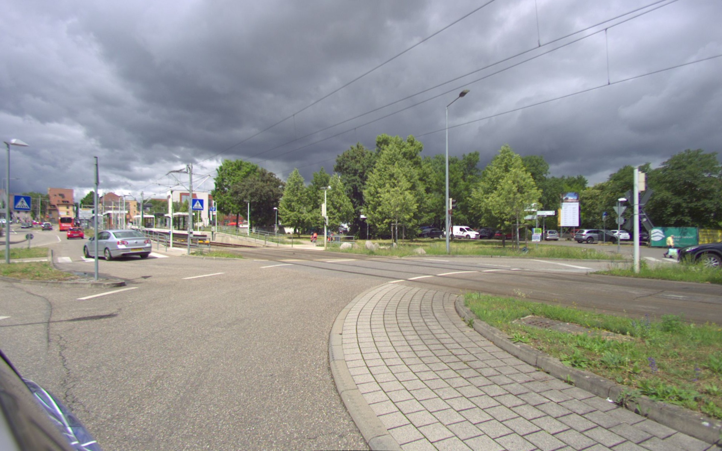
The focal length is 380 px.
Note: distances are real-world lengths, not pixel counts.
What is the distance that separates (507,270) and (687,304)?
694cm

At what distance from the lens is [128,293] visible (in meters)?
8.83

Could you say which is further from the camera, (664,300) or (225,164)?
(225,164)

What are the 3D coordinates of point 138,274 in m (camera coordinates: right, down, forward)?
(-7.38, 1.65, 12.76)

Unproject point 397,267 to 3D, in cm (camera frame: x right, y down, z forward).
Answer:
(164, 162, 1466)

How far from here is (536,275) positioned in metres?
11.6

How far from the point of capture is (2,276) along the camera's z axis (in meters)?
11.8

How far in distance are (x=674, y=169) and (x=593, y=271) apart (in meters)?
32.1

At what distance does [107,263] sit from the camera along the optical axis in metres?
16.9

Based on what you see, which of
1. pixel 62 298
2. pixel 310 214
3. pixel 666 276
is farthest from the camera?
pixel 310 214

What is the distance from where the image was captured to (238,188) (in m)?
57.7

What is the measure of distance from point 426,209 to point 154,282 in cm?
2740

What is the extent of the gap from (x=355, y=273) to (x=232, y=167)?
60676mm

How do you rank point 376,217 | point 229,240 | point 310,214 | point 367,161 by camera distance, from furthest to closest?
point 310,214, point 367,161, point 229,240, point 376,217

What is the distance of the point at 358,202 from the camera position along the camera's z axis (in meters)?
45.5

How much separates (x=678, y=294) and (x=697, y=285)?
92.4 inches

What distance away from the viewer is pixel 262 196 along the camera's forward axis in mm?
53490

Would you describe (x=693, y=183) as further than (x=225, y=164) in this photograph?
No

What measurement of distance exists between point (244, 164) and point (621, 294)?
63.1m

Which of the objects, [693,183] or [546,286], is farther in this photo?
[693,183]

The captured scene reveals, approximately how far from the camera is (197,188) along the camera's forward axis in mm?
39225

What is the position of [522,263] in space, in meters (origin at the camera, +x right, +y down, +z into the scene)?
(7.87, 1.82, 17.71)

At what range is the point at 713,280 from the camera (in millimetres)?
9845
